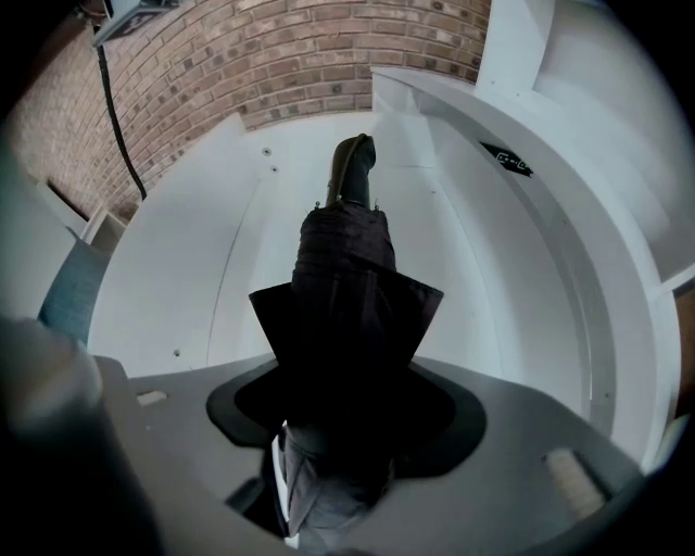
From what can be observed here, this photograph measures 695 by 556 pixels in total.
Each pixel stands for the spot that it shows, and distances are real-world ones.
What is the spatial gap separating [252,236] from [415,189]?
22.5 cm

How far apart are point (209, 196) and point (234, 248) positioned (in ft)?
0.23

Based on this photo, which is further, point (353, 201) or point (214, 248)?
point (214, 248)

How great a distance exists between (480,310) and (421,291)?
0.367ft

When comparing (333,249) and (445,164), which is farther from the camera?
(445,164)

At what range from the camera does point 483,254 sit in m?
0.14

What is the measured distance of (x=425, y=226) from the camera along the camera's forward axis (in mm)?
175

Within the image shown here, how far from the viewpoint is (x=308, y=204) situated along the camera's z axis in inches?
7.99

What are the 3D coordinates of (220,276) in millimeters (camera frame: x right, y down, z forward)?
(-145, 2, 166)

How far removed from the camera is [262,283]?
16.9cm

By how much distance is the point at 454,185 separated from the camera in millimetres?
170

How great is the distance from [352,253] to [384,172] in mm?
206

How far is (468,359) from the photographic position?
118 millimetres

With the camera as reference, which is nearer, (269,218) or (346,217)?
(346,217)

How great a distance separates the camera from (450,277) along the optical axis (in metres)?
0.15

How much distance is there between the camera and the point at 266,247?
18.6 cm

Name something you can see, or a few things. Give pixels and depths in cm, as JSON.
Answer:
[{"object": "open white drawer", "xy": [205, 249], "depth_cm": 14.9}, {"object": "folded black umbrella", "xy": [348, 244], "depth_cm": 8.2}]

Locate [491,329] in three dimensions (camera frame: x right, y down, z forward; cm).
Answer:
(14.0, 5.3, 12.3)
